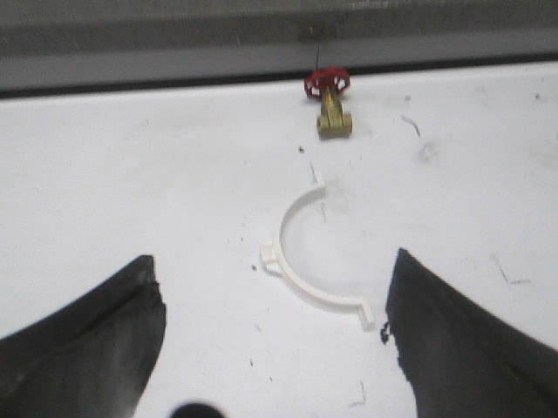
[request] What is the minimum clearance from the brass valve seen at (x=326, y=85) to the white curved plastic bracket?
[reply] About 0.054 metres.
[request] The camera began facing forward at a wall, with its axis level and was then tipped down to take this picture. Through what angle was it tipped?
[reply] About 55 degrees.
